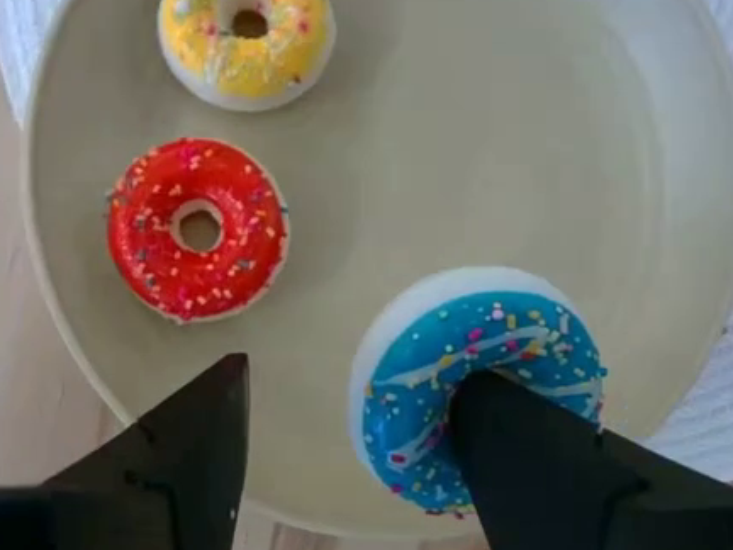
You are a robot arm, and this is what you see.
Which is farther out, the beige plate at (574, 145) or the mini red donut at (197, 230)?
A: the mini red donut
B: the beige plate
B
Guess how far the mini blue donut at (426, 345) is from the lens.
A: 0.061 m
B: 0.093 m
B
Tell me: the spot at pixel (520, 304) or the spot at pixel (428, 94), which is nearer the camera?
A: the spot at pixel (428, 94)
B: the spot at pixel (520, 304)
B
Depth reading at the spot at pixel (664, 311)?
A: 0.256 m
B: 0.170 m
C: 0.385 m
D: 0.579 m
B
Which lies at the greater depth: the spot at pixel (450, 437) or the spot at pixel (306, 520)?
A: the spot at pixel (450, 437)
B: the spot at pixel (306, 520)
B
